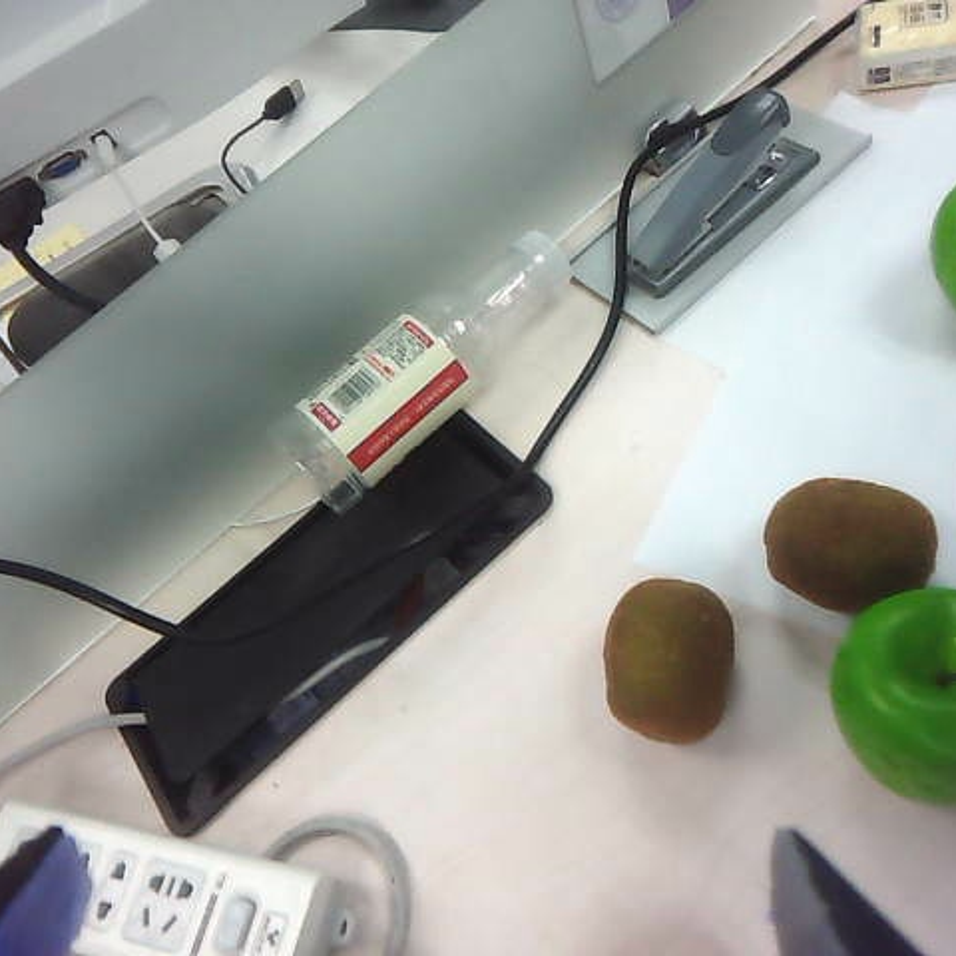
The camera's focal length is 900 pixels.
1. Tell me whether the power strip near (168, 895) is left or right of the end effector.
left
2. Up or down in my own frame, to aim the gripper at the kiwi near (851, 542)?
down
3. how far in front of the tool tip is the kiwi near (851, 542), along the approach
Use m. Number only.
0.260
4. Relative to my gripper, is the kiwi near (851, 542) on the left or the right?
right
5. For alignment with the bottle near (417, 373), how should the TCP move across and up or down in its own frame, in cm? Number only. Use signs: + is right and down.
-4.4, 11.1
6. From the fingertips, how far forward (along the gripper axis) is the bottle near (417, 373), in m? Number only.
0.402
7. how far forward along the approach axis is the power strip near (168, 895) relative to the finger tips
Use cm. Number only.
20.0
